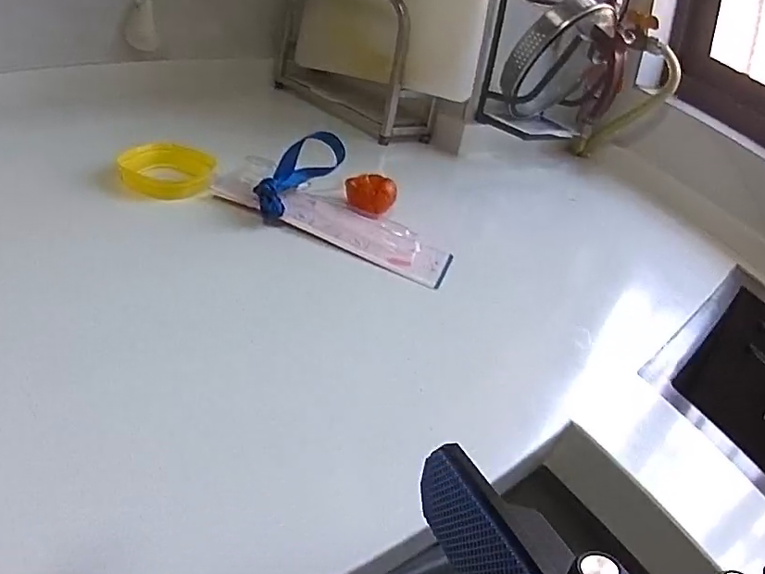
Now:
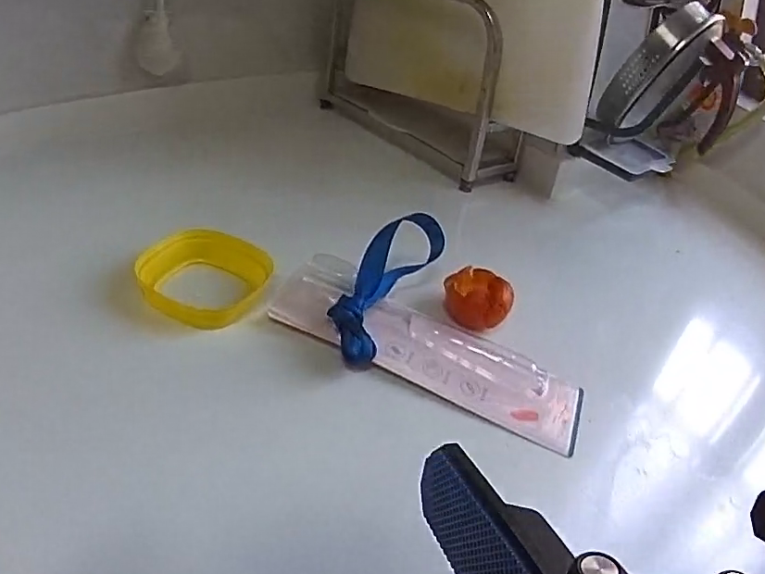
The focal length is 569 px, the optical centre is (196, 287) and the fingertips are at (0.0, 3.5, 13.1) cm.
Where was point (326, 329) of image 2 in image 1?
[252, 201]
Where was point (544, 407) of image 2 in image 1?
[415, 259]
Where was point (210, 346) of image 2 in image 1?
[167, 206]
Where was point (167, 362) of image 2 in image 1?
[134, 218]
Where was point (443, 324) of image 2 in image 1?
[343, 208]
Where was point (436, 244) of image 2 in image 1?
[339, 154]
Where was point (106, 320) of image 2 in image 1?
[91, 194]
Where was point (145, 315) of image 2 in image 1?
[121, 190]
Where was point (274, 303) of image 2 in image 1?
[217, 186]
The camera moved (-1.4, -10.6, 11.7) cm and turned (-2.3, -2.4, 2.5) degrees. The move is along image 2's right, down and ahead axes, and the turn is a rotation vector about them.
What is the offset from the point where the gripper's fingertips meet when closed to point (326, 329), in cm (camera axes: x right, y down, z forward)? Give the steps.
In image 1: (252, 201)
Lens distortion: small
With the camera's turn undone = (252, 201) rotated by (2.3, 2.4, -2.5) degrees = (272, 174)
Disparity in y = 174 - 329 = -155 px
Pixels from centre = 174 - 287 = -113 px
Depth = (focal length * move down - pixels from centre * move ahead) / disparity = (569 * (-10.6) - (-113) * 11.7) / (-155) = (-6031.4 - (-1322.1)) / (-155) = -4709.3 / (-155) = 30.4 cm
Right of the camera: about 7.1 cm
Down from the camera: about 2.3 cm
From the fingertips = (right, down, depth) - fingertips = (7.1, 2.3, 30.4) - (0.0, 3.5, 13.1) = (7.1, -1.2, 17.3) cm
Between the fingers? no
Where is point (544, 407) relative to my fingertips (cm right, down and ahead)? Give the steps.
In image 1: (415, 259)
Lens distortion: too large to triangulate
Estimated depth: about 25.8 cm
Right of the camera: about 18.6 cm
Down from the camera: about 6.5 cm
From the fingertips = (right, down, depth) - fingertips = (18.6, 6.5, 25.8) - (0.0, 3.5, 13.1) = (18.6, 3.0, 12.7) cm
Between the fingers? no
